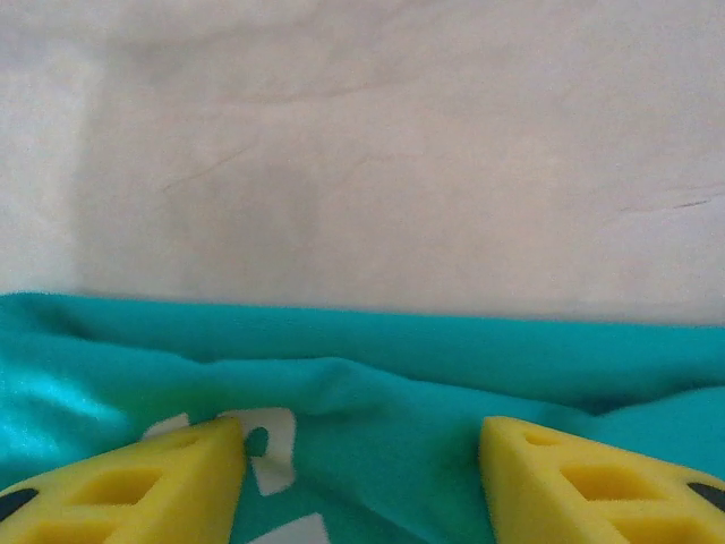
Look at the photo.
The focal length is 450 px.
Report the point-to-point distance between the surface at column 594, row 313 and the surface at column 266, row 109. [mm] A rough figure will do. around 96 mm
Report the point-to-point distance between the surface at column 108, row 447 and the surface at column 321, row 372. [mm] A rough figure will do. around 40 mm
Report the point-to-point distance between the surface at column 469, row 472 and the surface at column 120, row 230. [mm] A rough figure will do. around 87 mm
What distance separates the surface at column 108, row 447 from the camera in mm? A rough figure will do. around 79 mm
